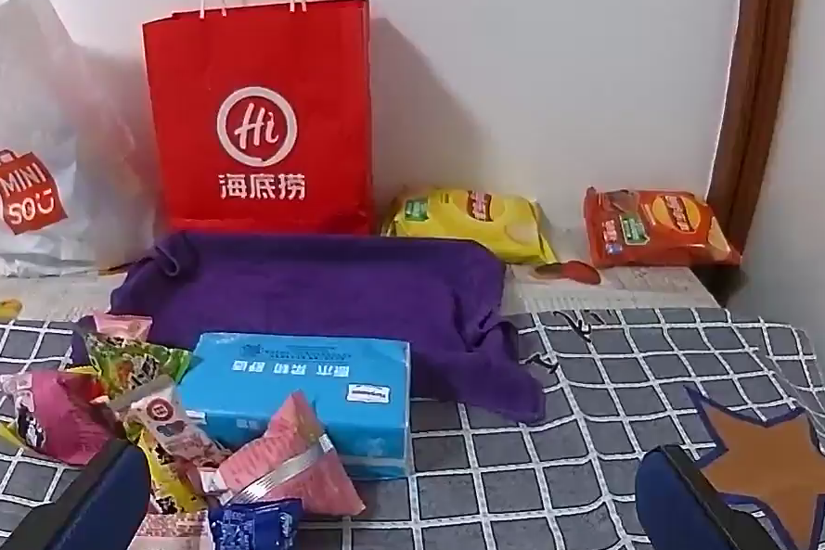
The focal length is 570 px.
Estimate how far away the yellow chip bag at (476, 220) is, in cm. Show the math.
Physical size ≈ 16.9 cm
Endpoints: (397, 203), (544, 236)
Size in the image = sqrt((544 - 397)^2 + (236 - 203)^2) = 151 px
Depth = focal length * physical size / size in the image = 570 * 16.9 / 151 = 63.8 cm
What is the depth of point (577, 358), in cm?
46.7
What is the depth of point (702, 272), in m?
0.66
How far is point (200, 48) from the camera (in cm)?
50.6
